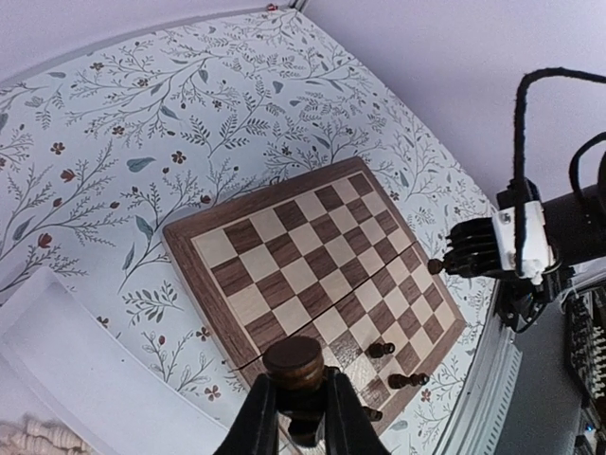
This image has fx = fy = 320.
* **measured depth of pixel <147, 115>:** 34.6 cm
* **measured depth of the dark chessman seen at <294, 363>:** 8.0 cm
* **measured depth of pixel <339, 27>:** 67.3 cm
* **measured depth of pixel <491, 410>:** 37.7 cm
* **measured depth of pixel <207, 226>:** 29.6 cm
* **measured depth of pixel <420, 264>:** 40.0 cm
